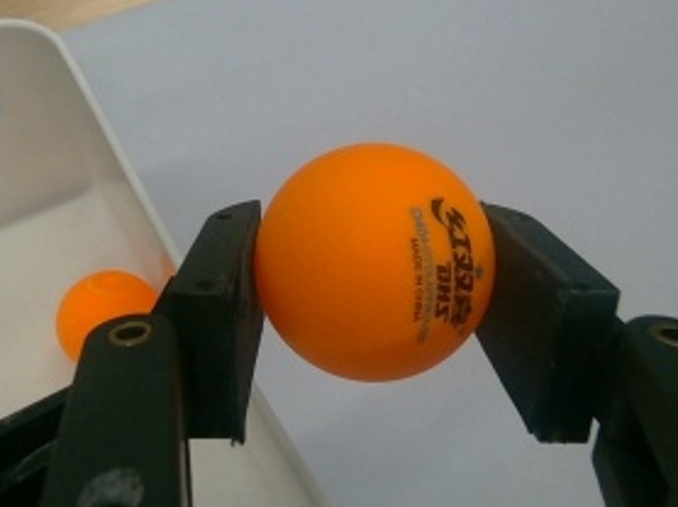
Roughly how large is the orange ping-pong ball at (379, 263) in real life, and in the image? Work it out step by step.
Actual size ≈ 4.1 cm
Opposite edges: (257, 263), (496, 263)
Size in pixels = 496 - 257 = 239 px
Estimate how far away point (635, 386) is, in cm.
6.7
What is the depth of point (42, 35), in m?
0.180
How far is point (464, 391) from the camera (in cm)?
24.5
